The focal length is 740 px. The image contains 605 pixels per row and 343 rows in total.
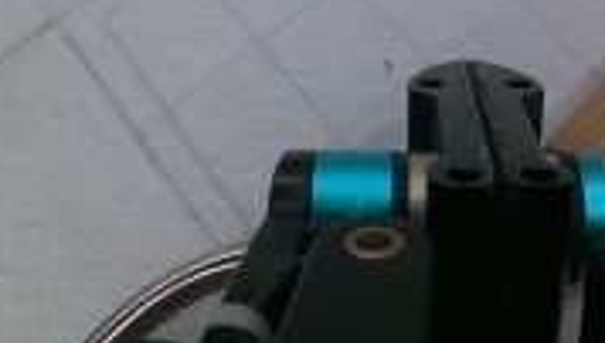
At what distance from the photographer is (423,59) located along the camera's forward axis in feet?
0.40

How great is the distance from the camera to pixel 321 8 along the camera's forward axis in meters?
0.13

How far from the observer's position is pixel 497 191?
75 millimetres

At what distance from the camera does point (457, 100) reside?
0.288 feet

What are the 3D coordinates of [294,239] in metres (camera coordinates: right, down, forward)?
(-0.001, 0.007, 0.078)

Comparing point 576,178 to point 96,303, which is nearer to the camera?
point 576,178

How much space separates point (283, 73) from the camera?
0.419 ft

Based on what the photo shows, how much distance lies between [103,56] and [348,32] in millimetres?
44

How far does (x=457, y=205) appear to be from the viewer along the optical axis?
0.07 meters

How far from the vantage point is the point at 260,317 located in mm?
68

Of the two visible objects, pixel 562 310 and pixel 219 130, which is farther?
pixel 219 130

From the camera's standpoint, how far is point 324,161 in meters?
0.08

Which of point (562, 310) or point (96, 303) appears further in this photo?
point (96, 303)

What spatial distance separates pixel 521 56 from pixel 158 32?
0.07m

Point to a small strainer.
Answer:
(188, 303)

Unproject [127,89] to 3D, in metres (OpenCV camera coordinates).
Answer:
(-0.030, -0.015, 0.133)

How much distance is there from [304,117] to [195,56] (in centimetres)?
2.4
